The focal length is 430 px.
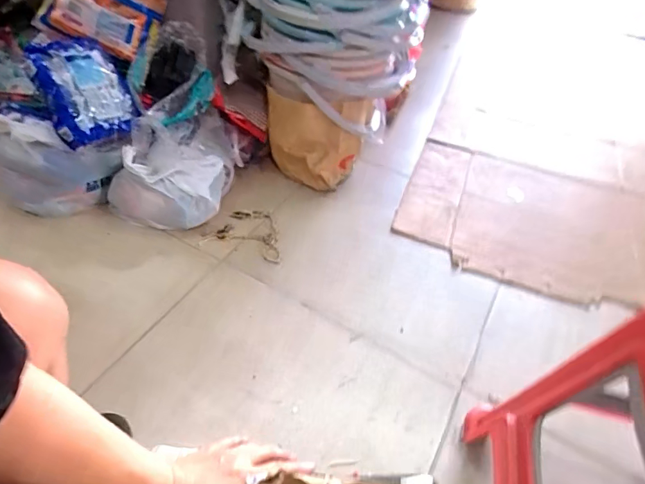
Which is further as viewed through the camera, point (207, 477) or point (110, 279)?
point (110, 279)

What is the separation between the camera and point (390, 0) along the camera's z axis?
0.933 m

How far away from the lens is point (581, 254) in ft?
3.825

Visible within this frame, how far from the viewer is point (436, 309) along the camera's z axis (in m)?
0.988

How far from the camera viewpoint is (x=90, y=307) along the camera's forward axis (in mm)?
892

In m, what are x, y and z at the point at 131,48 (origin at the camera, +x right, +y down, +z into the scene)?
(-0.449, -0.451, 1.001)

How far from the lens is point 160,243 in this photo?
1.063m

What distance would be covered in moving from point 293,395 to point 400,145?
2.988 ft

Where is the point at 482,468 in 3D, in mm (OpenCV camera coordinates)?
(261, 371, 704)

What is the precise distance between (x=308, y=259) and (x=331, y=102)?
0.387 metres

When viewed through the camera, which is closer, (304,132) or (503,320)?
(503,320)

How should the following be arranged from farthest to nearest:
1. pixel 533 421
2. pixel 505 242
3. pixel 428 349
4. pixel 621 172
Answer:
pixel 621 172, pixel 505 242, pixel 428 349, pixel 533 421

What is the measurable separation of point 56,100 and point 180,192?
311mm

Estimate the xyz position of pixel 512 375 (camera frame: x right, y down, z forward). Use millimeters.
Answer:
(379, 268, 875)

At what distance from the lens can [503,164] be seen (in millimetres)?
1425

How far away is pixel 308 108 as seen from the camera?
1.104 m

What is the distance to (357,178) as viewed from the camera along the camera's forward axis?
1292 millimetres

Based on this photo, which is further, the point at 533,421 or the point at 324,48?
the point at 324,48

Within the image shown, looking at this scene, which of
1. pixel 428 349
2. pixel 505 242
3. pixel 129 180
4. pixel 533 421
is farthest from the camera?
pixel 505 242

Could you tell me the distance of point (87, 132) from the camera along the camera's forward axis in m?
0.931

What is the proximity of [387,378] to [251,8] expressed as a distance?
921mm

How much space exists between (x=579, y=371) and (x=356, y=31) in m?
0.775

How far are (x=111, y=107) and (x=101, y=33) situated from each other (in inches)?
7.10
